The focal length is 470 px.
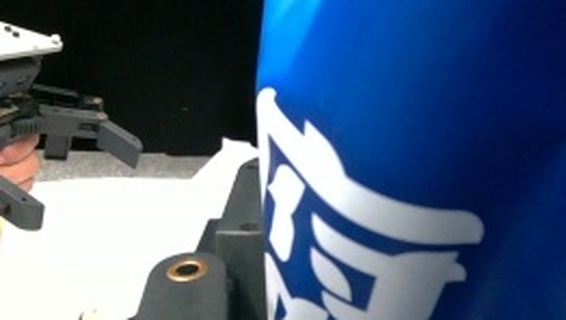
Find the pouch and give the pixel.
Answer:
(523, 158)

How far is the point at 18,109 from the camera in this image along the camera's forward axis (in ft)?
1.14

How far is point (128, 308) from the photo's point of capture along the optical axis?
340mm

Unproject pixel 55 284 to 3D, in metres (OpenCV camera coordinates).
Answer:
(-0.189, 0.104, 0.403)

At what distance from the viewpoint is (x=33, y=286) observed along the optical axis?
0.40m

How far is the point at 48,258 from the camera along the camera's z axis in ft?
1.39

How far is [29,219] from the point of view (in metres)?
0.29

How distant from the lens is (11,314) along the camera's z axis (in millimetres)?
377

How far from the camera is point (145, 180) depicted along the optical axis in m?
0.52

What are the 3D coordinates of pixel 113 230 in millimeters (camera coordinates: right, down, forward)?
(-160, 67, 457)

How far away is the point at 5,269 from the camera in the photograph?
0.41 m
